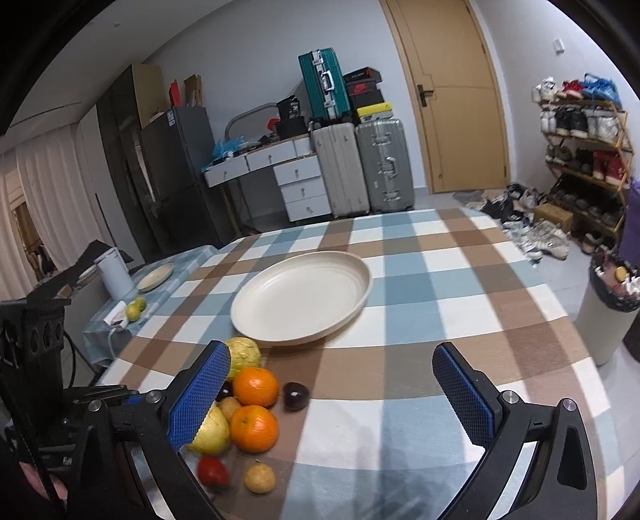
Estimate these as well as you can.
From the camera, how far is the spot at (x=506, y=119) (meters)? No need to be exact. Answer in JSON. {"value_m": 1.84}
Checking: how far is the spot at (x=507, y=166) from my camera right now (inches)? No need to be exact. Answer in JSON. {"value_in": 85}
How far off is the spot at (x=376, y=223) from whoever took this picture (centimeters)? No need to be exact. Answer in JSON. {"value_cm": 59}
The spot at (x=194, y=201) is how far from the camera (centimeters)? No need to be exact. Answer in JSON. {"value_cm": 216}
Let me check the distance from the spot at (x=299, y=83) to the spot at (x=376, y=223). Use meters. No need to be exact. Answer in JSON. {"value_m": 2.31}
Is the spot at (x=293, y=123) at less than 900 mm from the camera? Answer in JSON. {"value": false}
